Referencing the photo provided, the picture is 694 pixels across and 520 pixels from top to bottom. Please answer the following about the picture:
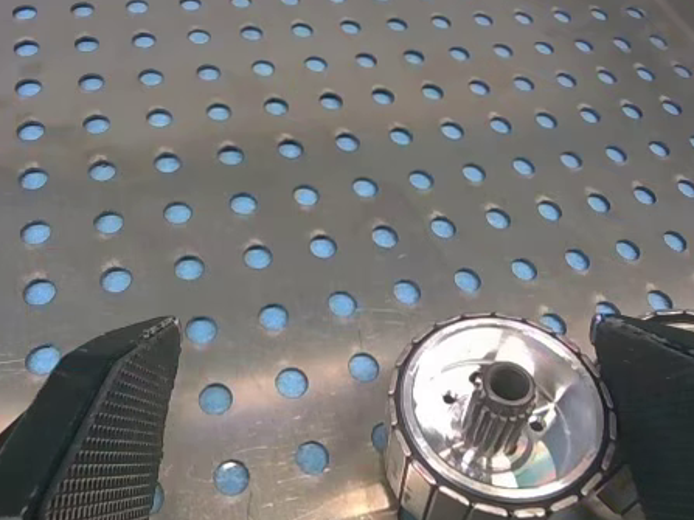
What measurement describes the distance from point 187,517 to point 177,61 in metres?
0.132

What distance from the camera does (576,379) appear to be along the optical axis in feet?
0.363

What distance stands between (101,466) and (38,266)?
8.5 centimetres

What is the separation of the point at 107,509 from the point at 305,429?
6.3 centimetres

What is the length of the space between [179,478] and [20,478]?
6.3cm

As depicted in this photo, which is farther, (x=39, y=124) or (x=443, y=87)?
(x=443, y=87)

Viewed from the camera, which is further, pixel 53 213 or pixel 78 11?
pixel 78 11

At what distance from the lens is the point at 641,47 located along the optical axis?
232mm

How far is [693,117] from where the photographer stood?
214 mm

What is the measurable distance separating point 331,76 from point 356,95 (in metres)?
0.011

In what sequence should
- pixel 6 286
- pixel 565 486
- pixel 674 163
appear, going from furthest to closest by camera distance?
pixel 674 163
pixel 6 286
pixel 565 486

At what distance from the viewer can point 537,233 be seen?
172 mm

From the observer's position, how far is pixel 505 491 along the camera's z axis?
0.103m

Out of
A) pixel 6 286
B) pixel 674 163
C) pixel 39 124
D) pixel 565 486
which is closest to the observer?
pixel 565 486

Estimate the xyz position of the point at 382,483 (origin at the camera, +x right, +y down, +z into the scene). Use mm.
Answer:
(7, 46, 127)

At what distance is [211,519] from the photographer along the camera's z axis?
11.6 centimetres

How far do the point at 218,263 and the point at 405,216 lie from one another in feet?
0.171

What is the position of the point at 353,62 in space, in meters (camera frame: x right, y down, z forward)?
(0.002, -0.064, 0.198)

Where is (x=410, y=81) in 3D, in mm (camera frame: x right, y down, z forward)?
(20, -57, 198)

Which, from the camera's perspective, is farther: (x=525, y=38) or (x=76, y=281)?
(x=525, y=38)

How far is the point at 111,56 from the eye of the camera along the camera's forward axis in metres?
0.181

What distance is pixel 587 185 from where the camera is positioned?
7.32 inches

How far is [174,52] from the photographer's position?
187 mm
